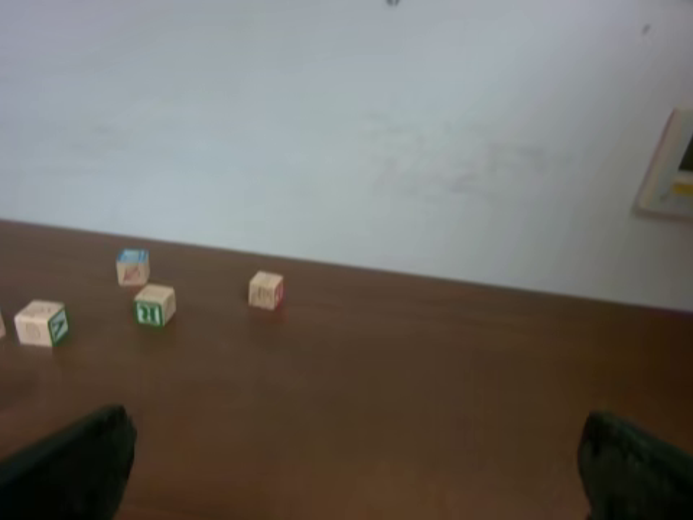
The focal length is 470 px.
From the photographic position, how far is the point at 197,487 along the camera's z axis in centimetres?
33.3

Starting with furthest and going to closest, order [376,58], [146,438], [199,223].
1. [199,223]
2. [376,58]
3. [146,438]

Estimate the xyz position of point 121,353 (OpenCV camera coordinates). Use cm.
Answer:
(-21.3, 8.9, 44.8)

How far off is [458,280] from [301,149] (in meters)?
0.280

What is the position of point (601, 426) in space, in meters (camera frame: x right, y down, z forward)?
(0.048, 0.031, 0.087)

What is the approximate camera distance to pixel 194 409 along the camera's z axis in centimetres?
39.6

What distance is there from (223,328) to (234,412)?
0.121 m

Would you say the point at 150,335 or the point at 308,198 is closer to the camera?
the point at 150,335

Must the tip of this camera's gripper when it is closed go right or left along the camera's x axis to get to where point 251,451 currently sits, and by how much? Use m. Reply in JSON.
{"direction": "left", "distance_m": 0.075}

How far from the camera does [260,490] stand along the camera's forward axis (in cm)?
33.7

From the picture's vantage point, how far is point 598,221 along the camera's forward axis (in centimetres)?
60.5

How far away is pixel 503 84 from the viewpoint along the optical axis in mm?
537

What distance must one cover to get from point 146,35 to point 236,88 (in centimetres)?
11.5

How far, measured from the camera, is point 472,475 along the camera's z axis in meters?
0.367

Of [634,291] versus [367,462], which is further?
[634,291]

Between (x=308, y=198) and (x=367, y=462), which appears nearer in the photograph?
(x=367, y=462)

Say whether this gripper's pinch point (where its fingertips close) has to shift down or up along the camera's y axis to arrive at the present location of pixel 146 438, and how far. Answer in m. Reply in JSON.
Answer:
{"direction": "down", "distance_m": 0.104}

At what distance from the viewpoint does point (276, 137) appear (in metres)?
0.585

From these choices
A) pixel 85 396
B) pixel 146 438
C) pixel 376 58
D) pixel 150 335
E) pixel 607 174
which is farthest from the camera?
pixel 607 174

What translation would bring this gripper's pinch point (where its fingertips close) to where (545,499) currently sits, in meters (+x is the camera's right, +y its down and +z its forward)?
(0.151, 0.149, 0.260)

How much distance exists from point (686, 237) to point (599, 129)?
0.662 ft

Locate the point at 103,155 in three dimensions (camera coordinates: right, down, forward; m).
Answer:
(-0.316, -0.136, 0.611)

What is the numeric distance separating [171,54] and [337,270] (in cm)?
33.4

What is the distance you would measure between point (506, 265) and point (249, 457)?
434 millimetres

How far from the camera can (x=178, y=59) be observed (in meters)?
0.550

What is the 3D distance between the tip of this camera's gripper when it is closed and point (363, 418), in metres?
0.330

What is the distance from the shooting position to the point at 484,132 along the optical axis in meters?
0.563
